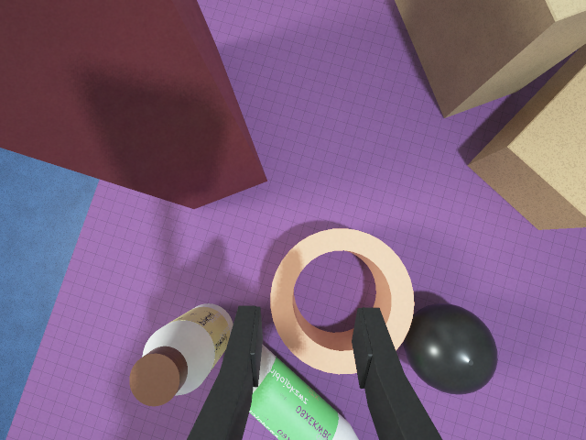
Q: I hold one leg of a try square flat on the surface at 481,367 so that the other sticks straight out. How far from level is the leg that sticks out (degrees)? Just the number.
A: 75
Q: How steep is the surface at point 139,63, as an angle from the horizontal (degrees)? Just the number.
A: 90
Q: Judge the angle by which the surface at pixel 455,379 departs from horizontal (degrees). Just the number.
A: 29
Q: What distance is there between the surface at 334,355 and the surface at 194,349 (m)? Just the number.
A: 0.10
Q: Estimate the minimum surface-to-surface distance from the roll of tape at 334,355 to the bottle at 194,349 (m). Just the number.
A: 0.04
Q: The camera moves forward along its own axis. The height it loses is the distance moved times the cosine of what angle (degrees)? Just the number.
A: 5
